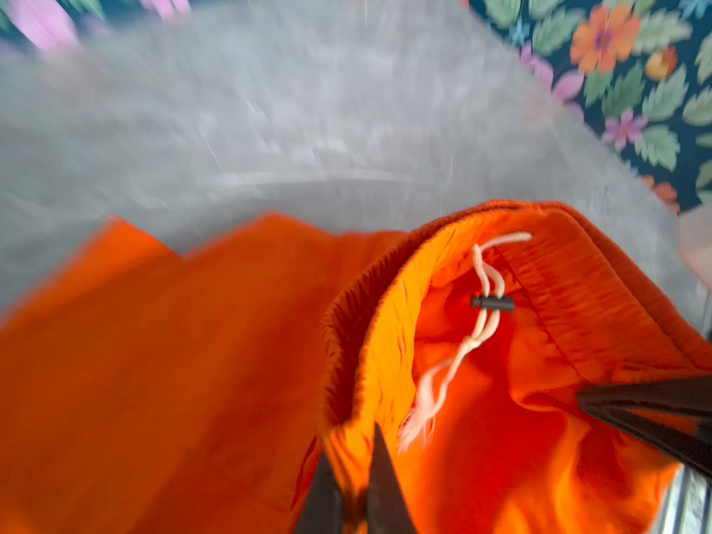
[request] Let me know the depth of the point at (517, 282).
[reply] About 7.7 inches.
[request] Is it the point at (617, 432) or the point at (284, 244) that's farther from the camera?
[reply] The point at (284, 244).
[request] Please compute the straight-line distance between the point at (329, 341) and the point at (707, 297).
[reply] About 24.6 inches.
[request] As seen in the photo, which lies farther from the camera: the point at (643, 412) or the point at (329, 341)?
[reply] The point at (643, 412).
